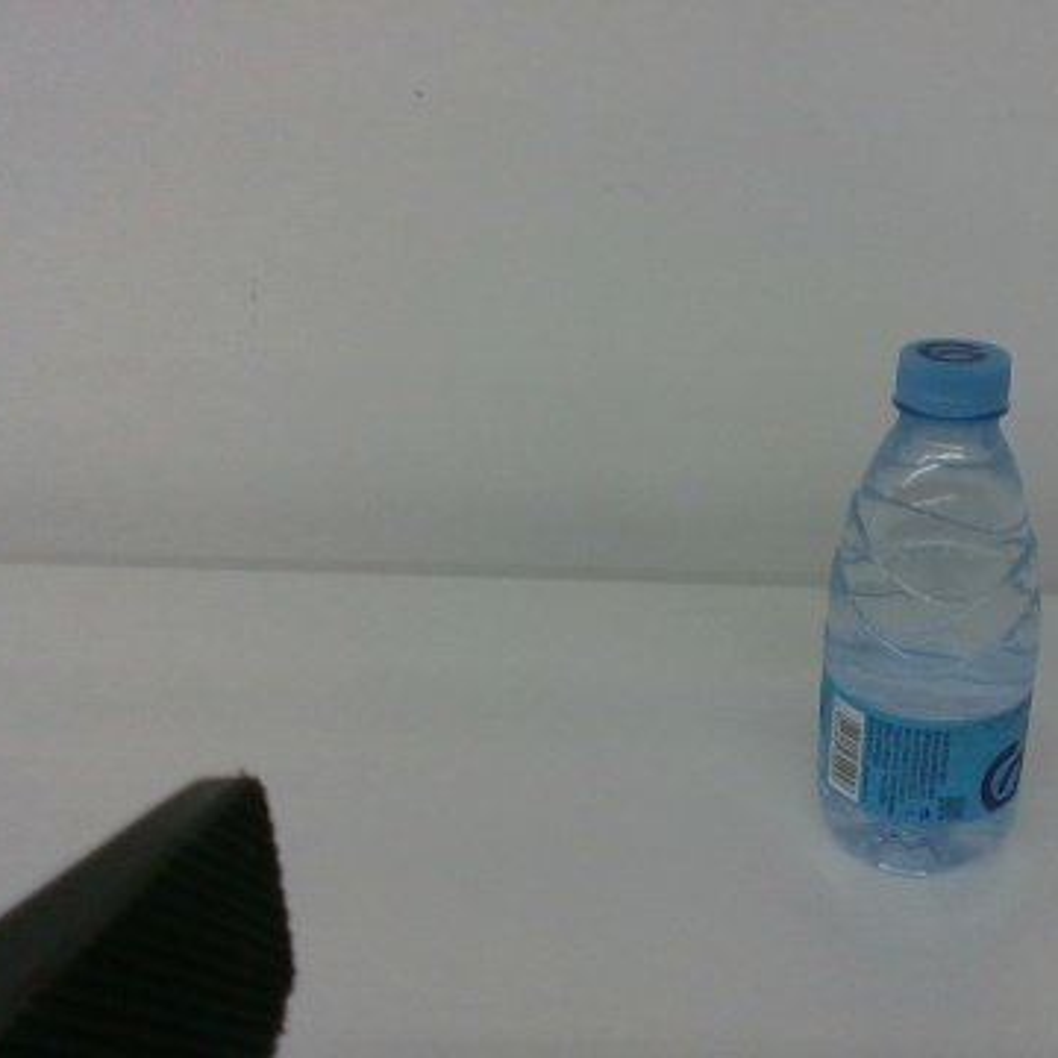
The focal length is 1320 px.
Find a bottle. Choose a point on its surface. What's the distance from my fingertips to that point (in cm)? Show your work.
Where the fingertips would meet: pixel (775, 893), depth ≈ 11.9 cm
Bottle: pixel (933, 621), depth ≈ 37.0 cm
Ahead = object depth - fingertip depth = 37.0 - 11.9 = 25.1 cm
Right of the fingertips ≈ 6.0 cm
Down from the fingertips ≈ -0.8 cm
Total distance = sqrt(ahead^2 + right^2 + down^2) = sqrt(25.1^2 + 6.0^2 + (-0.8)^2) = 25.8 cm
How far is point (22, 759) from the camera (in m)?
0.48
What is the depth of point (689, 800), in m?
0.47
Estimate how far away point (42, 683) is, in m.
0.53
